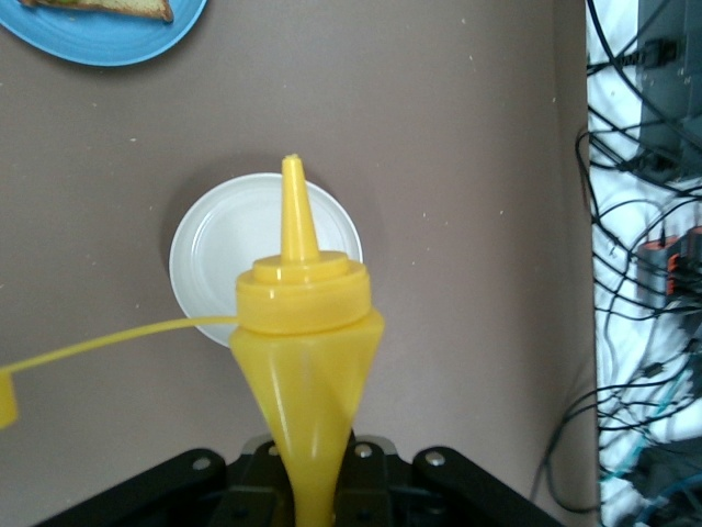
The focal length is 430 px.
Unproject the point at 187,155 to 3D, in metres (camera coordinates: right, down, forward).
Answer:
(-0.161, -0.106, 0.409)

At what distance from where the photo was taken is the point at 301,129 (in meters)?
0.426

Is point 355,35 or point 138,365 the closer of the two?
point 355,35

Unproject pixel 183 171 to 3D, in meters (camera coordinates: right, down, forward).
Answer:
(-0.166, -0.091, 0.413)

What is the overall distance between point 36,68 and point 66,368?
0.295 m

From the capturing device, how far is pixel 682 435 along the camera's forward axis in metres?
0.763

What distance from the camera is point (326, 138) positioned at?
43.6 centimetres

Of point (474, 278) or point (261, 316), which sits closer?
point (261, 316)

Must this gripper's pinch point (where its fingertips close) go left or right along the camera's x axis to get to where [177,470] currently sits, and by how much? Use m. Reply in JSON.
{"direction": "left", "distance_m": 0.034}

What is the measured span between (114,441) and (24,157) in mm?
325

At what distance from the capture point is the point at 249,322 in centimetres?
11.0

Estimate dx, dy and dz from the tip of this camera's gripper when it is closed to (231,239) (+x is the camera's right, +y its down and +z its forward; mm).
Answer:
(-115, -86, 277)

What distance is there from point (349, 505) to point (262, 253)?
0.382 meters

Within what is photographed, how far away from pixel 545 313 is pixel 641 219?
18.1 cm

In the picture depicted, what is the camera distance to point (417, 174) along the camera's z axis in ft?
1.553

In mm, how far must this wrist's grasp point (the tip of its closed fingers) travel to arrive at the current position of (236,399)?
387

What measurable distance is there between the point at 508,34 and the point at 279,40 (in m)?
0.242

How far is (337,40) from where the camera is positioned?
1.339 feet

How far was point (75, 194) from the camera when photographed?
1.303ft

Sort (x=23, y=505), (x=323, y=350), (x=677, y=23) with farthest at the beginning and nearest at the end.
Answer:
(x=23, y=505)
(x=677, y=23)
(x=323, y=350)

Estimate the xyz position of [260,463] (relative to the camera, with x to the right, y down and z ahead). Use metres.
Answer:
(-0.025, 0.053, 0.112)

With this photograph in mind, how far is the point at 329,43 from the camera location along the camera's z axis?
1.336 feet

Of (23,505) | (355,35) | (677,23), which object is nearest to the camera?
(355,35)

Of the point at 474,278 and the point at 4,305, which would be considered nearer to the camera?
the point at 4,305

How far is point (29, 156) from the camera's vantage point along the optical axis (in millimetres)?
378

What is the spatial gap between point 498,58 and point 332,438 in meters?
0.462

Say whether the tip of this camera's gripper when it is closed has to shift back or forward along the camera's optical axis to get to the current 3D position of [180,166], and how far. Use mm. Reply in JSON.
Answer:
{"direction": "forward", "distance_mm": 246}
